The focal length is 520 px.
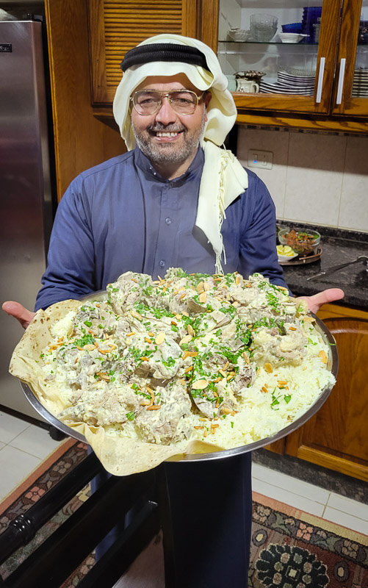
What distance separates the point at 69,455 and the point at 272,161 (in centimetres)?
191

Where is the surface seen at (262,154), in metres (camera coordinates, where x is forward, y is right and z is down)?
(2.85, 0.44, -0.77)

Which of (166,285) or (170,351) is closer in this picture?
(170,351)

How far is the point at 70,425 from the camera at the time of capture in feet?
3.26

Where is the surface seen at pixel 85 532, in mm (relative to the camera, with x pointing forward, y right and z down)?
(1219, -233, 564)

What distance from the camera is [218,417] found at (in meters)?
1.05

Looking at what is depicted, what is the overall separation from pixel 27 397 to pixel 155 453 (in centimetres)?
33

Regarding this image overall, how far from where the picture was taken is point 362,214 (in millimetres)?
2699

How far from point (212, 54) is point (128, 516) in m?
1.60

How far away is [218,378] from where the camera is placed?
1074 mm

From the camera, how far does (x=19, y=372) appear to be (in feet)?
3.57

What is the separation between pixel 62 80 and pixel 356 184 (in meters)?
1.54

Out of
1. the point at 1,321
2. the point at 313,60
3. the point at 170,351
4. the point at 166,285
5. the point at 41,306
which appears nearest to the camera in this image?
the point at 170,351

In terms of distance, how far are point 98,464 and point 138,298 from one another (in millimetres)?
417

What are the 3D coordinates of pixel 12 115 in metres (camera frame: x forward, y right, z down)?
(2.38, -0.79, -0.82)

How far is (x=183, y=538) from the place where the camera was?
1634 millimetres

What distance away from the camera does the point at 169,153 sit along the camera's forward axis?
1.73m

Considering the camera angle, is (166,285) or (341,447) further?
(341,447)

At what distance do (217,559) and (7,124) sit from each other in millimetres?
2028

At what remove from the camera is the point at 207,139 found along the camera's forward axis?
1902mm

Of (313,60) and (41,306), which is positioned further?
(313,60)

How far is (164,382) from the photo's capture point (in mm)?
1068

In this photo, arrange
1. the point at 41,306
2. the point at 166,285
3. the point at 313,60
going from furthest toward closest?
the point at 313,60
the point at 41,306
the point at 166,285
